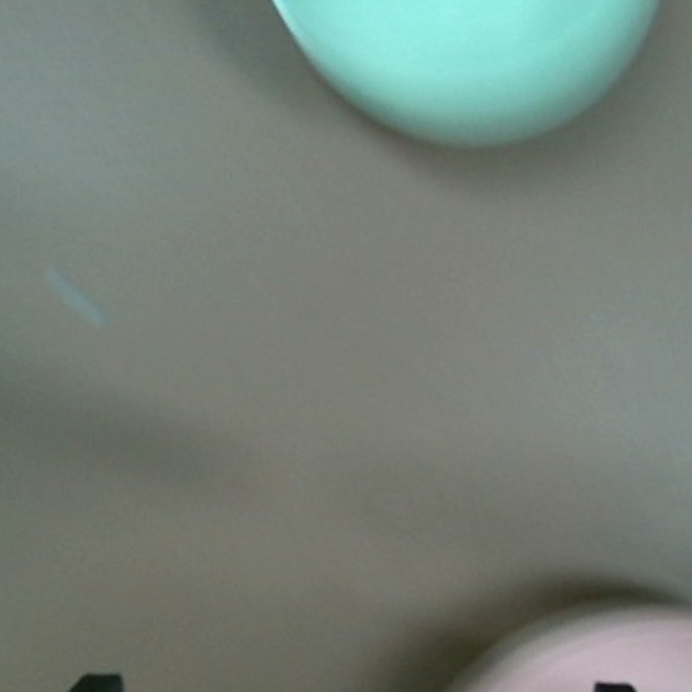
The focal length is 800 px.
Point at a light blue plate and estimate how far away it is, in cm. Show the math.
Position in the image: (473, 33)
Opposite edges: (292, 33), (643, 33)
Apparent size = 643 - 292 = 351 px
Actual size ~ 11.8 cm
Distance from the camera = focal length * actual size / apparent size = 800 * 11.8 / 351 = 26.9 cm
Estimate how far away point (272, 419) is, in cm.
31.4
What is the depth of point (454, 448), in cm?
32.3
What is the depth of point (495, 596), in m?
0.33
